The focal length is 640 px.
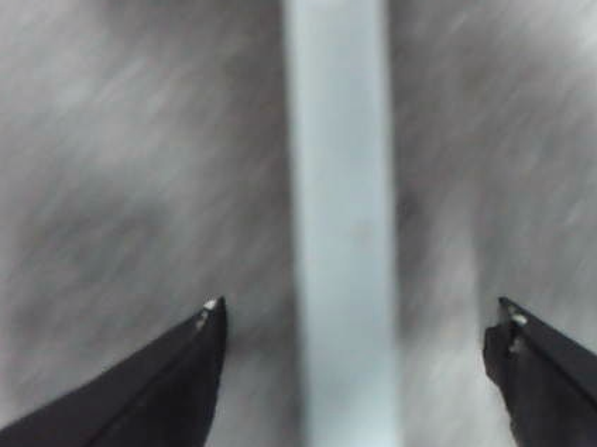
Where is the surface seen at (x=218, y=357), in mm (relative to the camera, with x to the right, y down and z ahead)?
(-15, 26, 127)

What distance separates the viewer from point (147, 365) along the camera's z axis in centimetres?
10.5

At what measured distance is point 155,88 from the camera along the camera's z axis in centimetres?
14.6

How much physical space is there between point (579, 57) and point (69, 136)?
118 mm

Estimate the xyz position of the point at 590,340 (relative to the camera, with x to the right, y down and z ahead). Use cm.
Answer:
(6.6, 2.7, 14.2)

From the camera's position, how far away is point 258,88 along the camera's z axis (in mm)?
147

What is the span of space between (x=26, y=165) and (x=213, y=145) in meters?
0.039

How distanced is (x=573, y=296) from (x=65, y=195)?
0.377ft

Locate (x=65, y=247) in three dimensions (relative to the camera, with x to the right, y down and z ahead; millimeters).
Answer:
(-49, 5, 143)

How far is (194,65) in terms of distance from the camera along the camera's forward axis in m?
0.147

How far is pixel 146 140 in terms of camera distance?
0.477ft

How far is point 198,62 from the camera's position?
0.147m

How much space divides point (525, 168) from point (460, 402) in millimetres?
55

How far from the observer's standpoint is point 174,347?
0.111 metres

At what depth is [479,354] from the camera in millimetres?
141

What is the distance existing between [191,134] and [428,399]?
3.10 inches

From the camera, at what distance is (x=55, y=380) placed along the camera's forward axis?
0.461 ft

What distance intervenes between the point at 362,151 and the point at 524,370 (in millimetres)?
58
